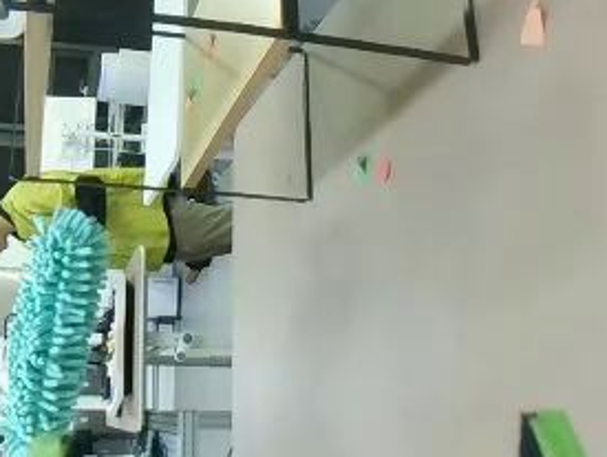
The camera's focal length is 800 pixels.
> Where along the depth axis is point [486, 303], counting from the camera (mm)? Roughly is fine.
Approximately 579 mm.
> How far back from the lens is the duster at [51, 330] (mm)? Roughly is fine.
That's 759 mm.
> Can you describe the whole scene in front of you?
The view is turned on its side and shows an indoor room with a large plain grey surface, a wooden board or tabletop with a thin black frame, and a few small coloured scraps. A person stands in the background near desks and other furniture. A fluffy item is close to the camera, and green tips show at the edge of the view.
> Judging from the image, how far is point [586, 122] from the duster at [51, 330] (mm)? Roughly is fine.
That's roughly 541 mm.
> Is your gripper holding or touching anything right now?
I can't tell for certain, but a fluffy duster-like object is in view close to the camera, near a green tip at the edge.
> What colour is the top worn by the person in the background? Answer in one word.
Yellow
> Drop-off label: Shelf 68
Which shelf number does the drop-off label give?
The label gives shelf 68.
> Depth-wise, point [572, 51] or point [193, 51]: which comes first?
Looks like point [572, 51].
